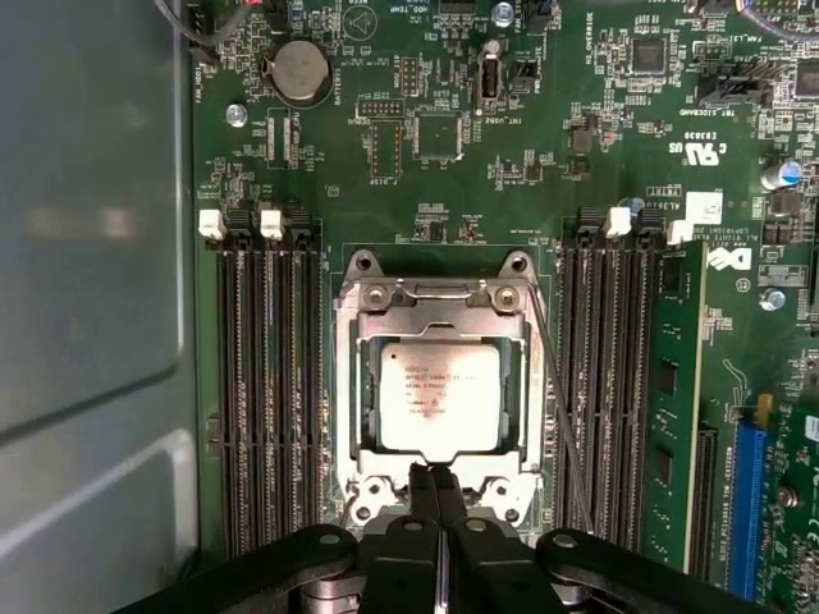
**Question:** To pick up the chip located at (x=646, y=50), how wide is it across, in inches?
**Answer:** 0.5 inches.

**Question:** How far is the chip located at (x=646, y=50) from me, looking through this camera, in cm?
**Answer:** 18.0 centimetres.

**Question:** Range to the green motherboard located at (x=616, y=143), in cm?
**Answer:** 18.3 centimetres.

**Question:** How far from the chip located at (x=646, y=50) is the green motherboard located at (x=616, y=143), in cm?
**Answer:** 3.4 centimetres.

